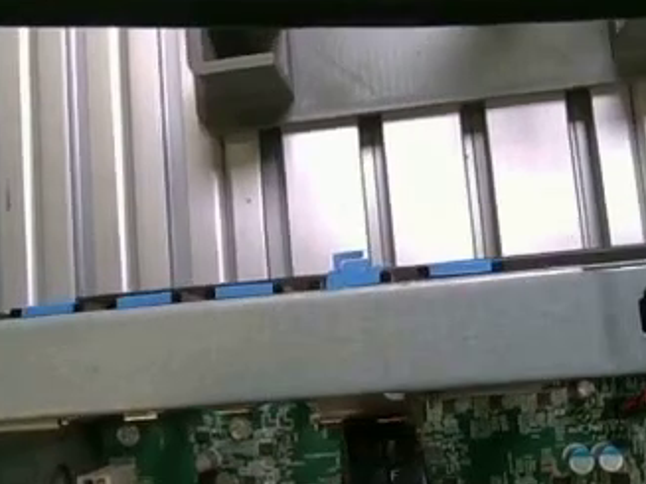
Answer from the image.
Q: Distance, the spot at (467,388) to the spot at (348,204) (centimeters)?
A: roughly 18.3 centimeters
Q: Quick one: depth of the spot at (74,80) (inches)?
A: Looks like 12.6 inches.
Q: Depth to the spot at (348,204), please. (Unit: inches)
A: The spot at (348,204) sits about 11.8 inches away.
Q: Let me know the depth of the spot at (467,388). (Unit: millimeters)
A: That's 120 millimeters.
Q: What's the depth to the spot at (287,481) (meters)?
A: It's about 0.271 meters away.
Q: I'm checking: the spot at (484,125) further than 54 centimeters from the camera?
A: No
